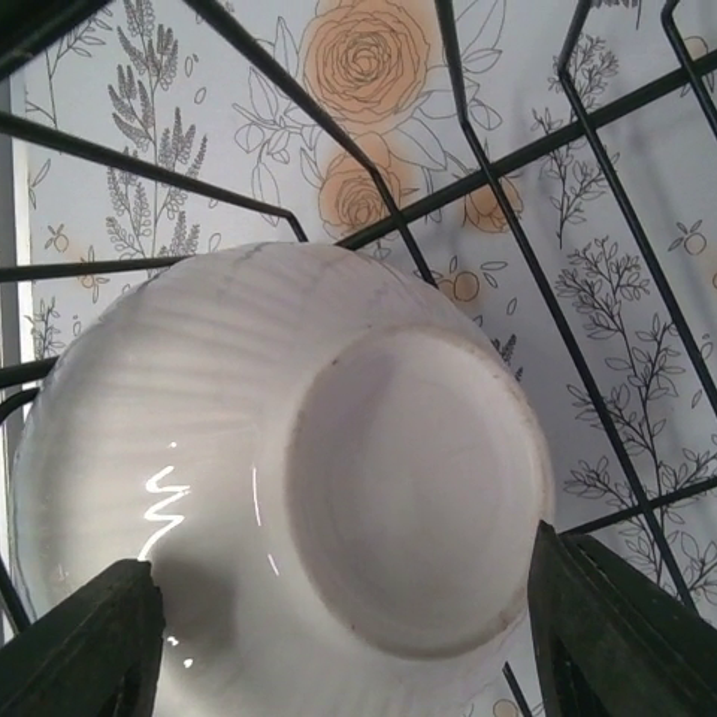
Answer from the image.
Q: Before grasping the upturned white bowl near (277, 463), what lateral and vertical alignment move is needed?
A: left: 0.4 inches, then up: 0.8 inches
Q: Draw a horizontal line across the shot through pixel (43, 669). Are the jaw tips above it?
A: yes
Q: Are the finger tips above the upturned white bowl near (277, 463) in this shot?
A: no
